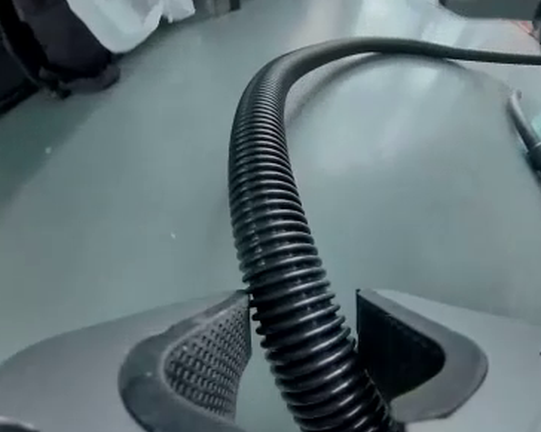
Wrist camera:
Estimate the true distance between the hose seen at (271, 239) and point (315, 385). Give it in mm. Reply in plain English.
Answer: The vector from the hose seen at (271, 239) to point (315, 385) has a length of 71 millimetres.
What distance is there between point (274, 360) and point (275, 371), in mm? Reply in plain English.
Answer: The distance of point (274, 360) from point (275, 371) is about 7 millimetres.
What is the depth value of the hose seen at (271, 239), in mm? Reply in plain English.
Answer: The range from the camera to the hose seen at (271, 239) is 112 millimetres.
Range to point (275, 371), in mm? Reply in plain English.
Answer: Point (275, 371) has a depth from the camera of 102 millimetres.
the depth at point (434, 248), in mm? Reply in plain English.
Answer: Looking through the camera, point (434, 248) is about 228 millimetres away.
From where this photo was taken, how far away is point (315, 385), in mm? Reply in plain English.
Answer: In this image, the depth of point (315, 385) is roughly 88 millimetres.
